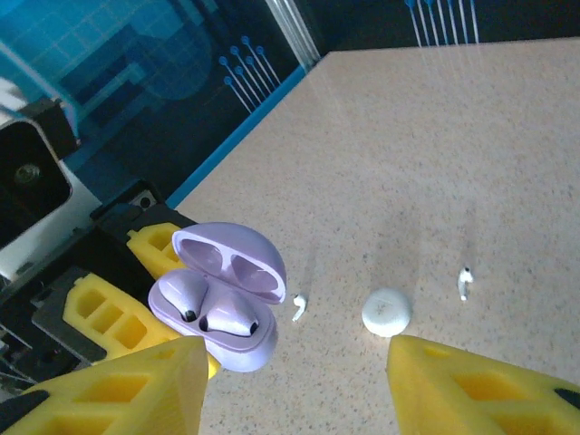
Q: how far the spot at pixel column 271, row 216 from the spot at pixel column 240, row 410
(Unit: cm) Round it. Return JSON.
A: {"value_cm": 28}
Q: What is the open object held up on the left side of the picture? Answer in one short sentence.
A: It is an open earbud case with two earbuds inside.
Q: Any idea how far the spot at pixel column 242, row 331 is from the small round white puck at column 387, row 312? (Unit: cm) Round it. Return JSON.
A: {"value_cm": 27}
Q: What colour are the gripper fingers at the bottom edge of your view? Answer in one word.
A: Yellow
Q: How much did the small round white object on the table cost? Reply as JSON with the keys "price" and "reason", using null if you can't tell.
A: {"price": null, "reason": "The photo doesn't show what it cost."}
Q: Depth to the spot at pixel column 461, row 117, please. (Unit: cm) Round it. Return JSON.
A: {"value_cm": 50}
